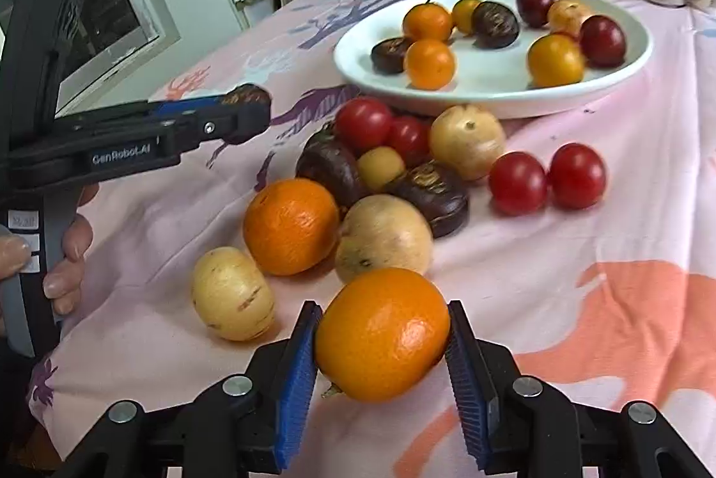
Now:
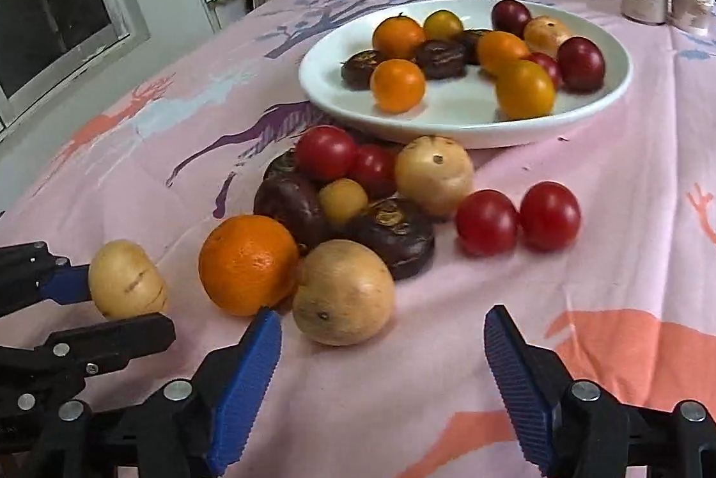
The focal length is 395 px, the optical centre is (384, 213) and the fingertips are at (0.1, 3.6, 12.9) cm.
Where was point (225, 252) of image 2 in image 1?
[269, 211]
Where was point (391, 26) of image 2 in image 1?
[420, 12]
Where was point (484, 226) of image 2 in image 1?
[516, 185]
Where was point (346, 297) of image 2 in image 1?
[387, 244]
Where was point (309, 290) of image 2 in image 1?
[351, 239]
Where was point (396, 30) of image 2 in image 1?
[424, 15]
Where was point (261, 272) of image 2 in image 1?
[304, 228]
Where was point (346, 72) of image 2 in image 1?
[380, 55]
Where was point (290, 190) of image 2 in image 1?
[331, 155]
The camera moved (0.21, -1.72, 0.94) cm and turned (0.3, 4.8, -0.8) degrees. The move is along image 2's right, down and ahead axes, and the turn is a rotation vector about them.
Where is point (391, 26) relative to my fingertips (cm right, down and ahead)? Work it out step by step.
In image 1: (420, 12)
Lens distortion: too large to triangulate
Depth by eye ≈ 30.7 cm
Right of the camera ≈ 0.6 cm
Down from the camera ≈ -15.7 cm
From the fingertips = (right, down, depth) − fingertips = (0.6, -15.7, 30.7) − (0.1, 3.6, 12.9) = (0.5, -19.3, 17.8) cm
Between the fingers? no
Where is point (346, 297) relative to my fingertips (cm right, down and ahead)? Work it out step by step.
In image 1: (387, 244)
Lens distortion: small
Corrected for the turn = (387, 244) rotated by (-0.3, -4.8, 0.8) degrees = (353, 246)
Disparity in y = 246 − 297 = -51 px
Pixels from centre = 246 − 213 = 33 px
Depth = (focal length × move down − pixels from centre × move ahead) / disparity = (395 × (-1.72) − 33 × 0.94) / (-51) = (-679.4 − 31.02) / (-51) = -710.42 / (-51) = 13.9 cm
Right of the camera = (x − centre x) × depth / focal length = (346 − 384) × 13.9 / 395 = -1.3 cm
Down from the camera = (y − centre y) × depth / focal length = (297 − 213) × 13.9 / 395 = 3.0 cm
From the fingertips = (right, down, depth) − fingertips = (-1.3, 3.0, 13.9) − (0.1, 3.6, 12.9) = (-1.4, -0.6, 1.0) cm
Between the fingers? maybe
